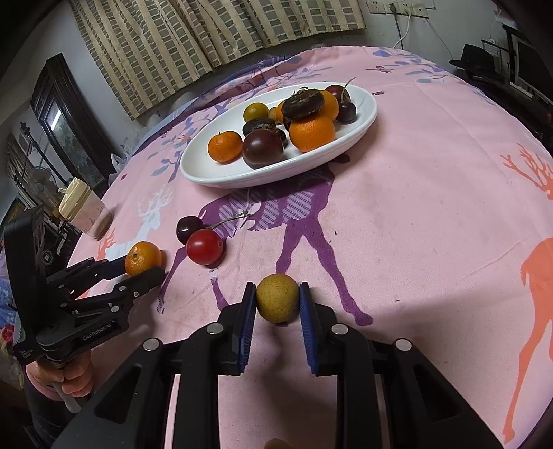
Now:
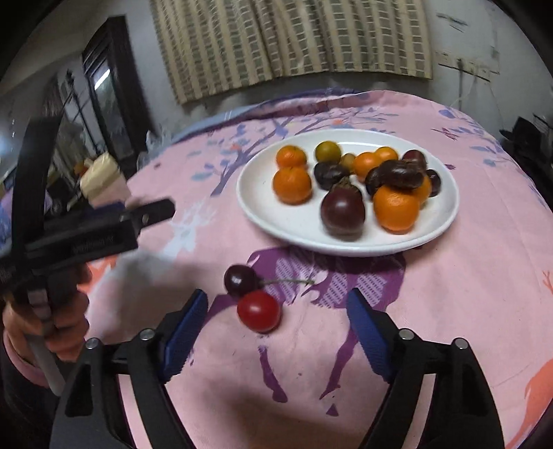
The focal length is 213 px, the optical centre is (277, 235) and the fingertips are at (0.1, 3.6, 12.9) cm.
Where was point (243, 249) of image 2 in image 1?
[194, 210]
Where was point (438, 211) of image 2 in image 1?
[357, 125]
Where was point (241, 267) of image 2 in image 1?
[188, 218]
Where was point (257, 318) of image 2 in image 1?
[202, 252]
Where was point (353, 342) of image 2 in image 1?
[289, 252]
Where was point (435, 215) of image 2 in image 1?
[354, 129]
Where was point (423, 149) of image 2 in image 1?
[348, 84]
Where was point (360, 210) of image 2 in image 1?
[276, 143]
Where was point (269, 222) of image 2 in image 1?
[209, 180]
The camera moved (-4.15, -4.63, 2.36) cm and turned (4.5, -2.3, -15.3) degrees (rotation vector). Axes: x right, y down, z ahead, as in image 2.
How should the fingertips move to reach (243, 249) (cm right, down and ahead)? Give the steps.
Match in image 1: (194, 210)
Lens distortion: too large to triangulate
Depth by eye ≈ 20.2 cm
Right of the camera = (x − centre x) × depth ÷ focal length = (243 − 277) × 20.2 ÷ 213 = -3.2 cm
Down from the camera = (y − centre y) × depth ÷ focal length = (249 − 235) × 20.2 ÷ 213 = 1.3 cm
Offset = (right, down, depth) − fingertips = (-3.2, 1.3, 20.2) − (0.1, 3.6, 12.9) = (-3.3, -2.3, 7.3) cm
Between the fingers? no
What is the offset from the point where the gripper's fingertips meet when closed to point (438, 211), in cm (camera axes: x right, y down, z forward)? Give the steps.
Match in image 1: (357, 125)
Lens distortion: too large to triangulate
Depth by eye ≈ 16.7 cm
Right of the camera ≈ 16.0 cm
Down from the camera ≈ -2.4 cm
Offset = (right, down, depth) − fingertips = (16.0, -2.4, 16.7) − (0.1, 3.6, 12.9) = (15.9, -6.0, 3.8) cm
Between the fingers? no
